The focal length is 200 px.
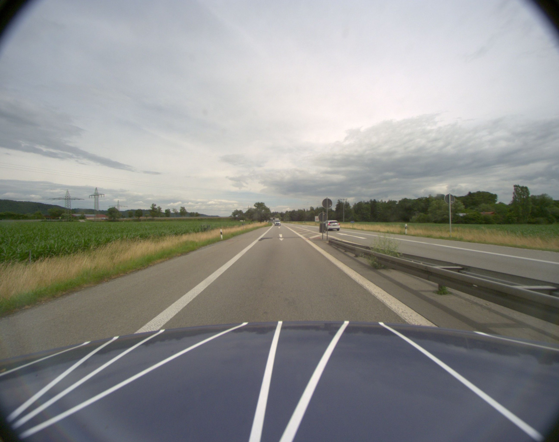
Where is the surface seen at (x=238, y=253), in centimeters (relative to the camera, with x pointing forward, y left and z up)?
(1029, 223, -161)

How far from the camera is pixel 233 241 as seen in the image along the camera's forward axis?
16.8 m

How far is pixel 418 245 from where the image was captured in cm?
1193

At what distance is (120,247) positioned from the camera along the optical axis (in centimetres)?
1442

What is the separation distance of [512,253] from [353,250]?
697 centimetres

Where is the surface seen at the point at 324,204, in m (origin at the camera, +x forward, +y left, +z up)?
(14.38, -3.19, 1.37)

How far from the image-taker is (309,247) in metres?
11.8

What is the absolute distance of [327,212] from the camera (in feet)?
47.1

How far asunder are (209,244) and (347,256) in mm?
9610

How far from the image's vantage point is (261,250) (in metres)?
11.2

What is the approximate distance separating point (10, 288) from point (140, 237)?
561 inches

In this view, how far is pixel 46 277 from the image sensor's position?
22.3ft

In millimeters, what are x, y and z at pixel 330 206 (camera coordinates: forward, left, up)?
(14322, -3611, 1213)

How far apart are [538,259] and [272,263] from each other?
10.3 m

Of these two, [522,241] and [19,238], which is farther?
[522,241]

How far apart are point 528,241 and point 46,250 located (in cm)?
3964

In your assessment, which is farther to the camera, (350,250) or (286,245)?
(286,245)

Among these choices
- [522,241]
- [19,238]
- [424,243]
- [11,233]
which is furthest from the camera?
[11,233]

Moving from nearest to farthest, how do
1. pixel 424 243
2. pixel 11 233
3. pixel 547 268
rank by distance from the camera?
pixel 547 268
pixel 424 243
pixel 11 233

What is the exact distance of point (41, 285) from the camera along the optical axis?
6.71 m

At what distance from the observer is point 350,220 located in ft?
109

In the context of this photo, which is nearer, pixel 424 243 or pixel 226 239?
pixel 424 243

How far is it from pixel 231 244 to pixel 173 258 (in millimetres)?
5762
